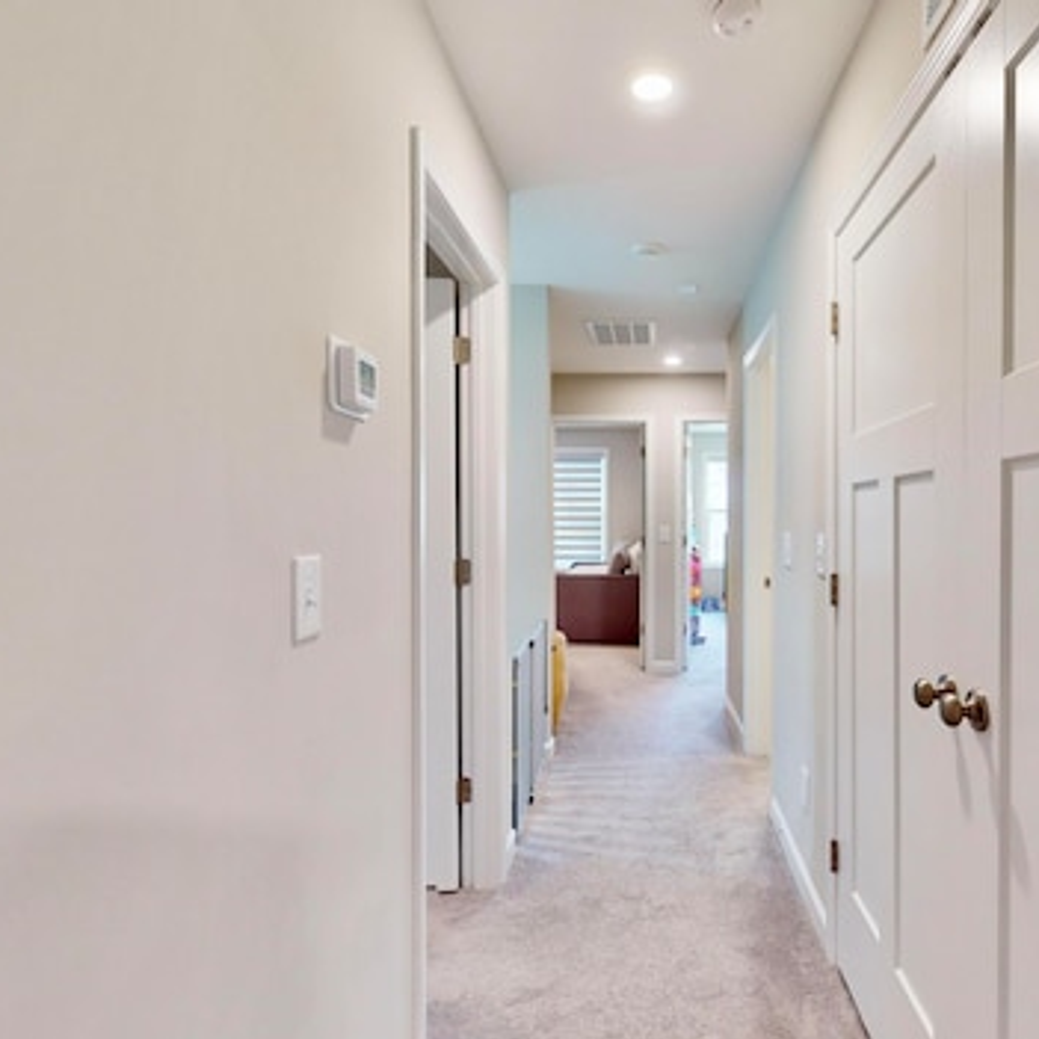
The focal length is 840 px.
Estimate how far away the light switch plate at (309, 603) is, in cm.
122.3
